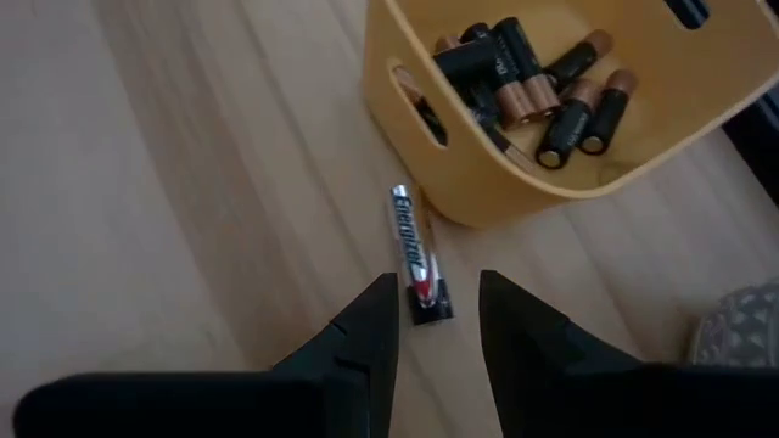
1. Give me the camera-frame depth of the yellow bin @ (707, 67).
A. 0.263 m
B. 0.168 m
B.
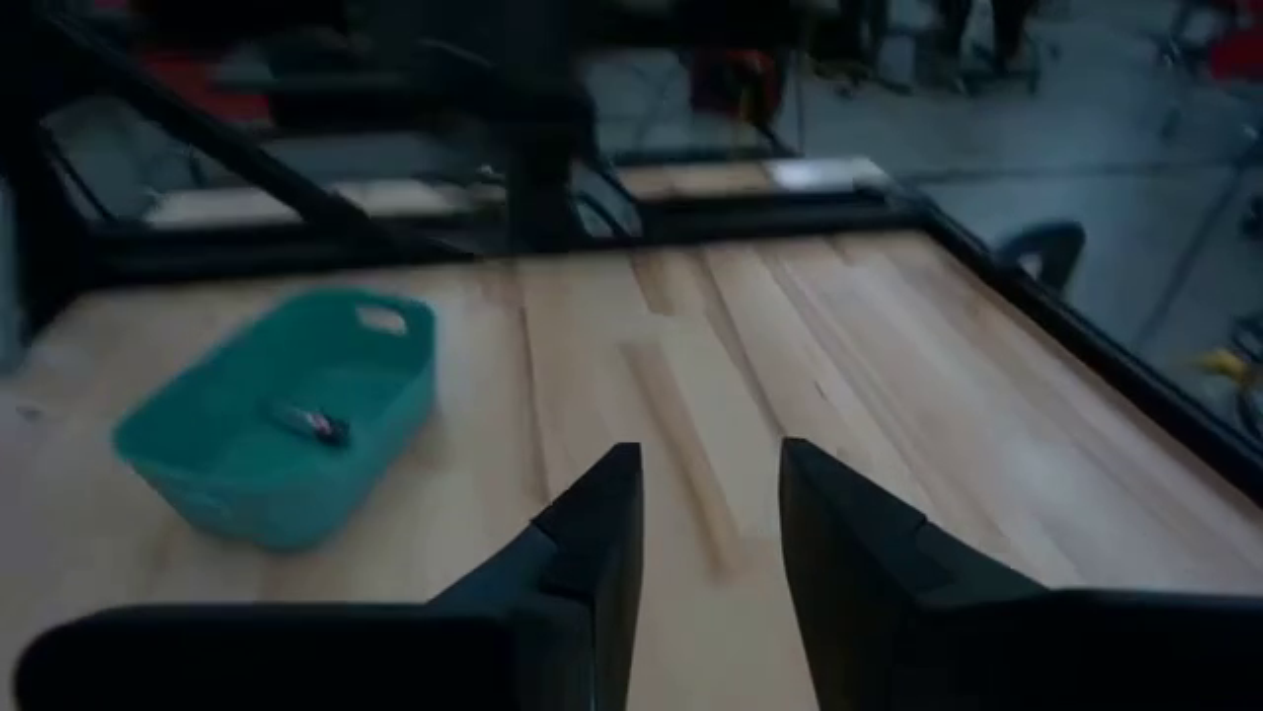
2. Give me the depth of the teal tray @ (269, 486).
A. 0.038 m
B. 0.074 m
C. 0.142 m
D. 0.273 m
D.
